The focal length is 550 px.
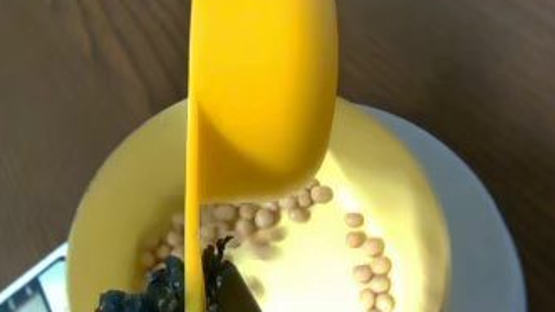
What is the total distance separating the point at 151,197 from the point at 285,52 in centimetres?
12.3

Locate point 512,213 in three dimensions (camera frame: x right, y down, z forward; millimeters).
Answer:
(97, 24, 253)

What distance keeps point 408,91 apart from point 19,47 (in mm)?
259

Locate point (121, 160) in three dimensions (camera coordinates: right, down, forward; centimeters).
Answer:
(-5.8, 0.2, 19.6)

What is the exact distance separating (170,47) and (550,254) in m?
0.223

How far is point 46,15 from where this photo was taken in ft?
1.210

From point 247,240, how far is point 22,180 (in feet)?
0.531

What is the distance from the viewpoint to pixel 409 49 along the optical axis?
306mm

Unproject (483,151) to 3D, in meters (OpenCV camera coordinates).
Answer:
(0.092, -0.003, 0.269)

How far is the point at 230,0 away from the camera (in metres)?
0.105

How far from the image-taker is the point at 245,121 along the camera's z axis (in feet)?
0.347

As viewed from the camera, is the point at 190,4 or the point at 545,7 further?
the point at 190,4

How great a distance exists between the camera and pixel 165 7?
35.3cm

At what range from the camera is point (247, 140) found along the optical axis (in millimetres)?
107

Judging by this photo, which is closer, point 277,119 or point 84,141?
point 277,119

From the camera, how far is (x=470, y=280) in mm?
201

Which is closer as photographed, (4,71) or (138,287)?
(138,287)

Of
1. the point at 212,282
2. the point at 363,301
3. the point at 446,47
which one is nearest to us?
the point at 212,282

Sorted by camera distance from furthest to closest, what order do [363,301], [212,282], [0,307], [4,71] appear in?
[4,71], [0,307], [363,301], [212,282]

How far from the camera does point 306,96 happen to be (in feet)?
0.356

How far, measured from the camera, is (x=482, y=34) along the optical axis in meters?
0.304

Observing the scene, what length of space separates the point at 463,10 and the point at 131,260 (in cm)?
22.5
